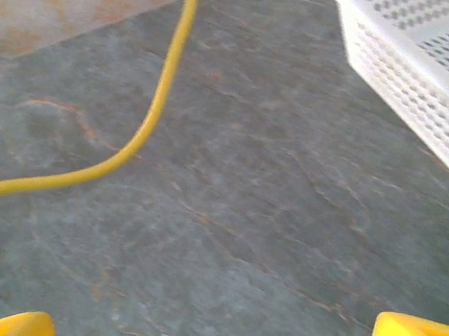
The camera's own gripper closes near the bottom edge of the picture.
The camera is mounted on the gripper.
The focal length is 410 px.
In the pointing direction, the distance still to close between the jaws and the white basket at pixel column 417, row 67 is 21cm.
Taken left-right from the claw, the white basket at pixel column 417, row 67 is located 14cm right.
